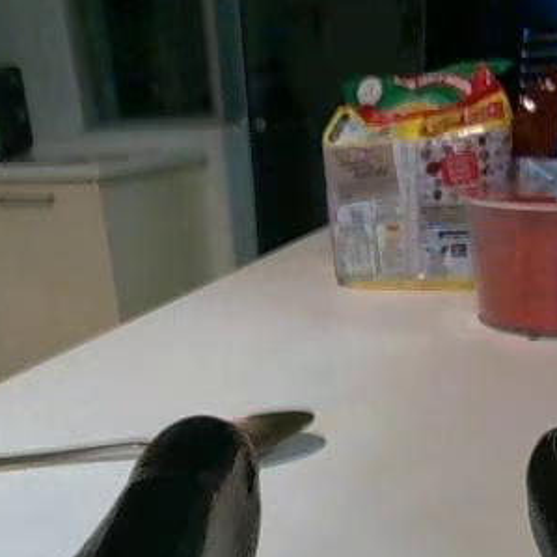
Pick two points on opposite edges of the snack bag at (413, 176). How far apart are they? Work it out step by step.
Actual span ≈ 13.3 cm
Edge pixels: (326, 176), (505, 176)
Apparent span = 505 - 326 = 179 px
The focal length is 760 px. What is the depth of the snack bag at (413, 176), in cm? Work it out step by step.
Distance from the camera = focal length * actual span / apparent span = 760 * 13.3 / 179 = 56.5 cm
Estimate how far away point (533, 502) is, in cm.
10.5
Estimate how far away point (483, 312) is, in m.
0.488
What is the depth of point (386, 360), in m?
0.435
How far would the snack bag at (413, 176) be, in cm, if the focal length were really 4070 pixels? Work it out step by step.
Distance from the camera = focal length * actual span / apparent span = 4070 * 13.3 / 179 = 302.4 cm
